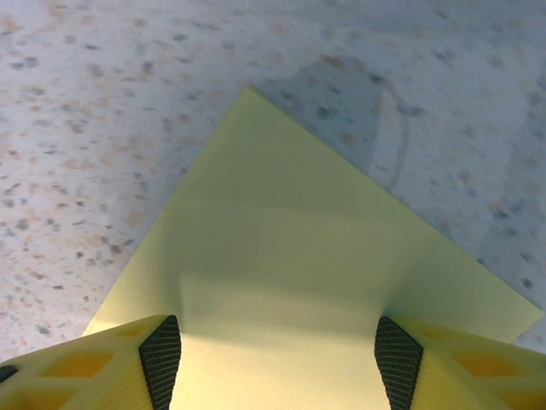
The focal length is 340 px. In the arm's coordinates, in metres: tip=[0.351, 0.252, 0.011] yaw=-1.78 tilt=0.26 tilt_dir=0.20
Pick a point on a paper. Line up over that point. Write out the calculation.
Paper: pixel (279, 254)
Spot straight below the gripper: (280, 326)
Offset right in the image ≈ 0.000 m
Offset up in the image ≈ 0.023 m
Image right, in the arm's axes = (cos(yaw), sin(yaw)) = (cos(-1.78), sin(-1.78)) = (-0.208, -0.978)
Image up, in the arm's axes = (-sin(yaw), cos(yaw)) = (0.978, -0.208)
Move = offset right × image right + offset up × image up = 0.000 × (-0.208, -0.978) + 0.023 × (0.978, -0.208) = (0.022, -0.005) m
New position = tip + move = (0.351, 0.252) + (0.022, -0.005) = (0.373, 0.247) m
Distance to move = √(0.022² + (-0.005)²) = 0.023 m
Already lined up (within 0.02 m)? 0.023 ≥ 0.02, so no
